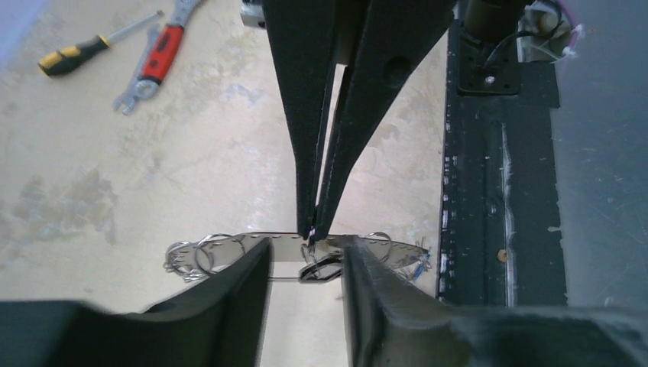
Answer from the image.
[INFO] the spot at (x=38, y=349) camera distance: 3cm
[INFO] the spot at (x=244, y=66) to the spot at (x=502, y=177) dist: 36cm
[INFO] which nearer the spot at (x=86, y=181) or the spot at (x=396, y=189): The spot at (x=396, y=189)
